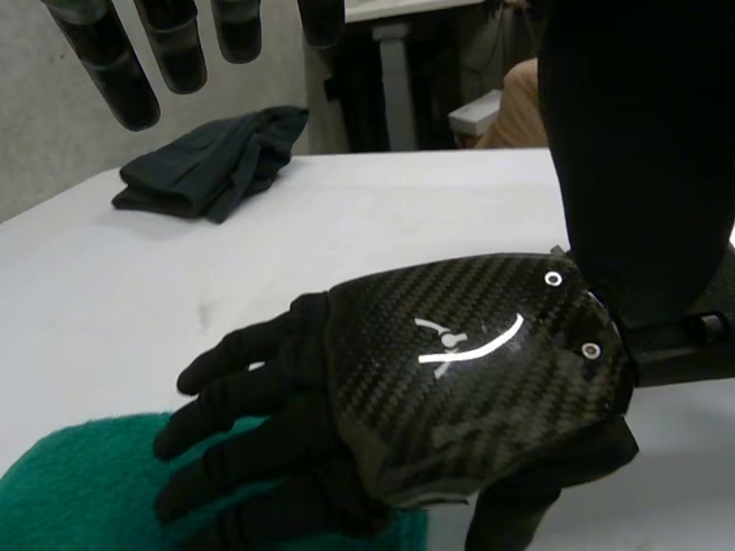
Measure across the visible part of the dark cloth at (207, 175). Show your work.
Physical size ≈ 25.0 cm
Edge pixels: (139, 209), (303, 128)
Size in pixels = sqrt((303 - 139)^2 + (209 - 128)^2) = 183 px
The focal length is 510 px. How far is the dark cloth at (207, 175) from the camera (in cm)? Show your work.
Distance from the camera = focal length * physical size / size in pixels = 510 * 25.0 / 183 = 69.7 cm
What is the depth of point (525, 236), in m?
0.473
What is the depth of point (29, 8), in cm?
82.2
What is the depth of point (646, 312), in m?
0.161
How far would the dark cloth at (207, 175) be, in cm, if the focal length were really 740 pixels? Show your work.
Distance from the camera = focal length * physical size / size in pixels = 740 * 25.0 / 183 = 101.1 cm
